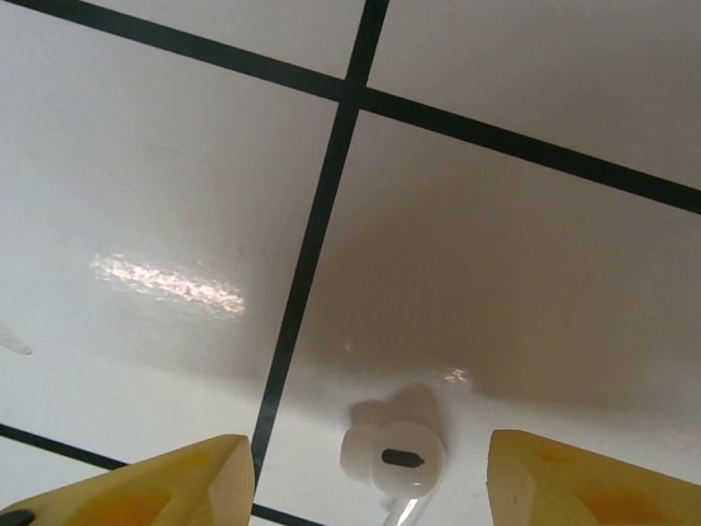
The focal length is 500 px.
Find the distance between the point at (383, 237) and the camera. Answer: 97 millimeters
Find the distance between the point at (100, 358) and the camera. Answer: 114 millimeters
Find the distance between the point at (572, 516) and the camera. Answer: 59 millimeters
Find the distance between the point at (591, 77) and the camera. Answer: 84 millimeters
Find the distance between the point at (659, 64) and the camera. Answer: 83 millimeters
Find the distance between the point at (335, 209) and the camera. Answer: 97 millimeters
